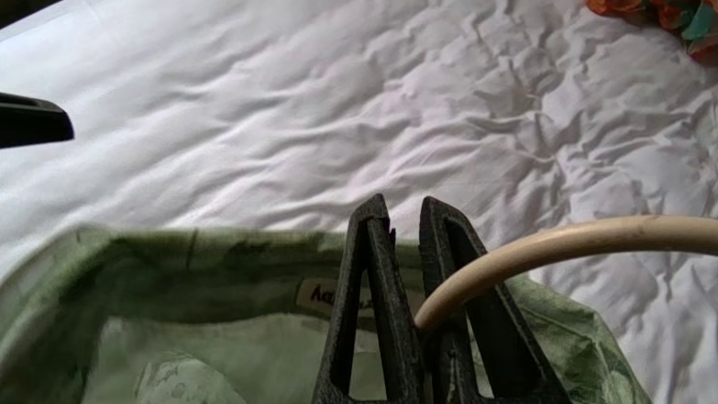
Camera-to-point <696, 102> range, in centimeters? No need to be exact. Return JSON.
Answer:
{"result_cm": 72}
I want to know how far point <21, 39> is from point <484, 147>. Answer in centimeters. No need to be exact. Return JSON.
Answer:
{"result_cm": 54}
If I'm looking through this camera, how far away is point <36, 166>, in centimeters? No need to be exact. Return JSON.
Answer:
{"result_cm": 61}
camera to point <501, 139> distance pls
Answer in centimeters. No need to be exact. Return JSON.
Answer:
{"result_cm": 67}
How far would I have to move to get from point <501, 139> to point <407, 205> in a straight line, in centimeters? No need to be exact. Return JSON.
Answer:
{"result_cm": 14}
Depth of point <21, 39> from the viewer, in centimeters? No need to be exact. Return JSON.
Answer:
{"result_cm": 69}
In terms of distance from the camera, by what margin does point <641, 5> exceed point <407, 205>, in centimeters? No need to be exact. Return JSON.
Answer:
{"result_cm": 14}
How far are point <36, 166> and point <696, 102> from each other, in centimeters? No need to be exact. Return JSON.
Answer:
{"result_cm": 76}
